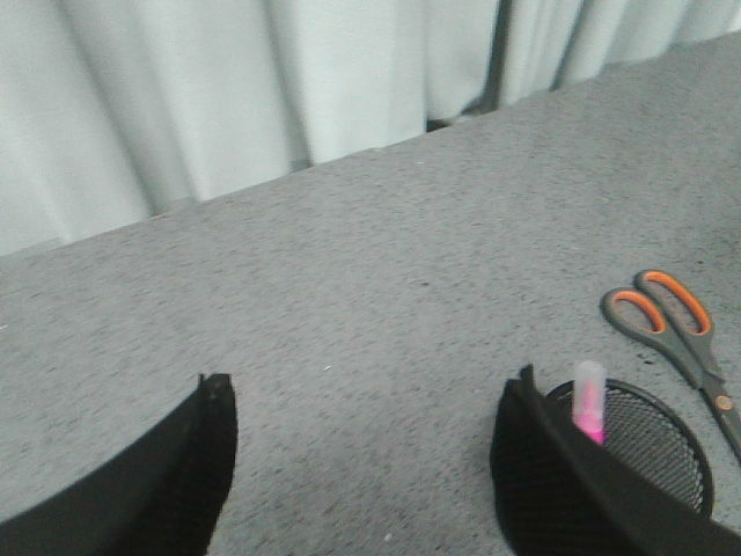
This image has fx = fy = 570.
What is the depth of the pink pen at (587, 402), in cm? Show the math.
Actual size ≈ 1.5 cm
Edges: (573, 402), (603, 403)
Size in pixels = sqrt((603 - 573)^2 + (403 - 402)^2) = 30 px
Distance = focal length * actual size / size in pixels = 570 * 1.5 / 30 = 28.5 cm
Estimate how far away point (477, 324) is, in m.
0.45
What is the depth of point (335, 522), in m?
0.35
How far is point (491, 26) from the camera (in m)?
0.58
